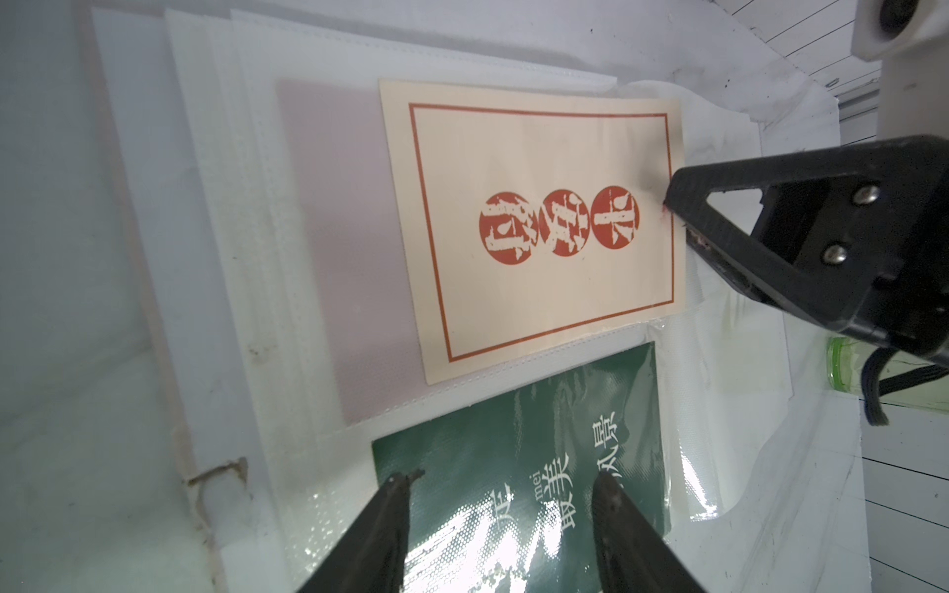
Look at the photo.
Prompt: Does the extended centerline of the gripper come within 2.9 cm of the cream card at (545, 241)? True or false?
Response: False

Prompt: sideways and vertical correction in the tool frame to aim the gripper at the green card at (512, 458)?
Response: To line the gripper up with the green card at (512, 458) in its own frame, it should move 0.4 in right and 1.3 in down.

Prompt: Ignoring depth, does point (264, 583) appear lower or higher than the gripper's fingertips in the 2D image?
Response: Point (264, 583) is lower in the 2D image.

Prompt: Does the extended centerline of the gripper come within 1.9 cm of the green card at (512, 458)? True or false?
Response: False

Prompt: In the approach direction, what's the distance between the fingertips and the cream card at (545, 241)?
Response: In the gripper's forward direction, the gap from the tips to the cream card at (545, 241) measures 3.2 in.

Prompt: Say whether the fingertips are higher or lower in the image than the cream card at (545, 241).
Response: The fingertips are lower in the image.

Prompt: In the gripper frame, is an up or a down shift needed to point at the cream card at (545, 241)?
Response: In gripper coordinates, pointing straight at the cream card at (545, 241) requires the gripper to move up.

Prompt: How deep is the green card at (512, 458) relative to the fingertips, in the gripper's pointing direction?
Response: The axial distance from the jaws to the green card at (512, 458) is 1.4 in.

